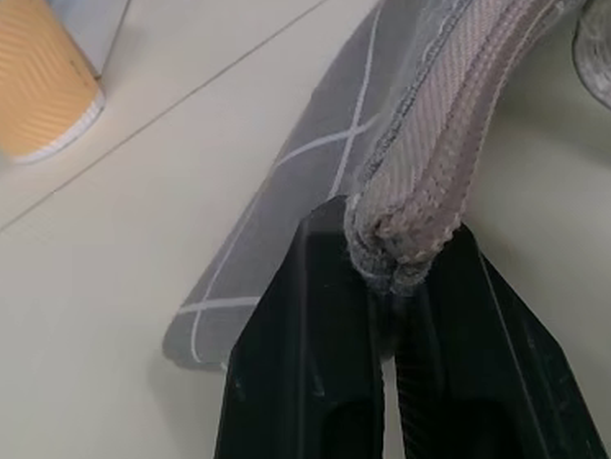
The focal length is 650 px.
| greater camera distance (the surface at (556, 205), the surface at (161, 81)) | the surface at (161, 81) |
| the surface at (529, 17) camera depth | 7 cm |
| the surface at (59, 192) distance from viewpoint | 28 cm |
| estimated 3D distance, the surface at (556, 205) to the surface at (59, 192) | 21 cm |
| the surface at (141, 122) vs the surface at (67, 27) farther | the surface at (67, 27) |
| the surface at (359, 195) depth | 7 cm |
